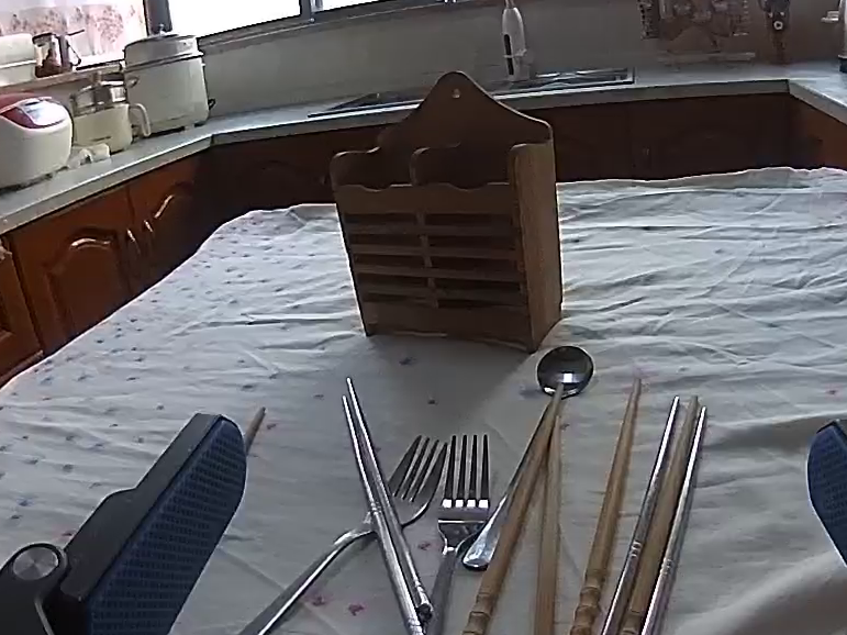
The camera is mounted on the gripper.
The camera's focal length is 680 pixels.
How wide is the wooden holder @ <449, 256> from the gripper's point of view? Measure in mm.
around 158 millimetres
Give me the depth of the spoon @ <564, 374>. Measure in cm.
around 40.0 centimetres
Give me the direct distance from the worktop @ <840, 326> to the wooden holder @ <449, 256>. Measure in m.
around 0.272 metres
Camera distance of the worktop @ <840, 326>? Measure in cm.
around 42.0 centimetres
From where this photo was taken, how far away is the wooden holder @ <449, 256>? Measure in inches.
around 18.0 inches
